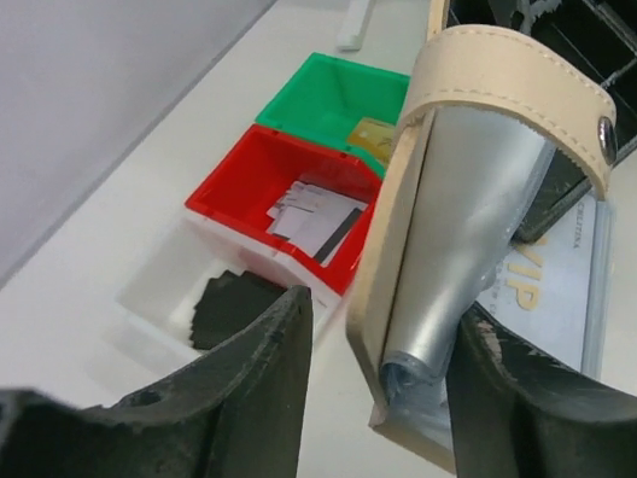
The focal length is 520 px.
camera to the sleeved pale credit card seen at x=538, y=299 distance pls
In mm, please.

162 mm

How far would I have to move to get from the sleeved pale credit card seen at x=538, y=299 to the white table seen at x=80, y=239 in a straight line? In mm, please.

628 mm

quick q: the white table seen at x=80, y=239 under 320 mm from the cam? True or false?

false

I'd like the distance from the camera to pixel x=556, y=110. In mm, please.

118 mm

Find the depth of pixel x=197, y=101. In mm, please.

759 mm

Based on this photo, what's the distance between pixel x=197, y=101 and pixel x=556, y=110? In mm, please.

699 mm

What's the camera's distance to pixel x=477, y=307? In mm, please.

118 mm

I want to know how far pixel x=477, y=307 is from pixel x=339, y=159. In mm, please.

413 mm

